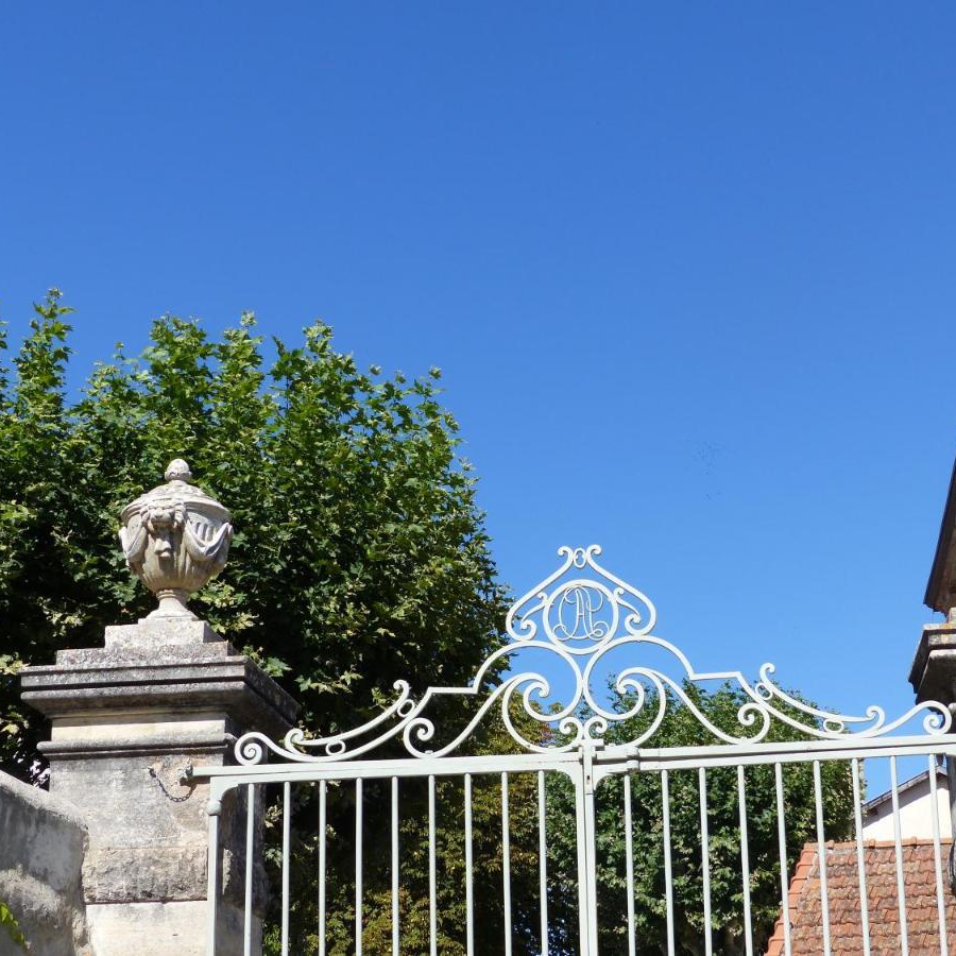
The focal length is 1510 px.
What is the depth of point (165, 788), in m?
5.734
